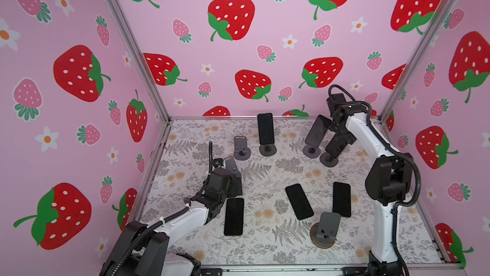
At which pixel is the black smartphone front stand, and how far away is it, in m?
(302, 208), 0.907 m
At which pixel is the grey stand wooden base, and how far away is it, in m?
(323, 234), 0.794 m
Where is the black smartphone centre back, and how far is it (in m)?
(265, 123), 1.016 m
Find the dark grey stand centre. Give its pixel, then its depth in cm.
(267, 150), 110.0 cm
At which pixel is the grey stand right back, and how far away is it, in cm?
(309, 150), 110.0 cm
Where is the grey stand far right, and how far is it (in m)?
(326, 158), 1.070 m
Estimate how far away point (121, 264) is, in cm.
38.1
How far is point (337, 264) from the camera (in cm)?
78.4
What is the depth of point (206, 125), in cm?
120.4
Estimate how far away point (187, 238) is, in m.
0.842
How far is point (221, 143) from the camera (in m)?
1.125
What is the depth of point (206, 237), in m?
0.848
